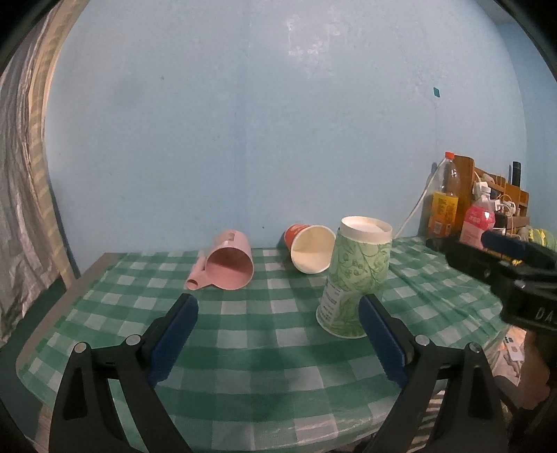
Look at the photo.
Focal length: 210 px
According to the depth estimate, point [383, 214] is 51.0 centimetres from the camera.
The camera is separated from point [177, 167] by 38.4 centimetres.
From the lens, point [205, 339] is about 21.9 centimetres away.
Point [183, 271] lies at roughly 36.1 centimetres from the camera.
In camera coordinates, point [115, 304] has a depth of 24.7 centimetres.
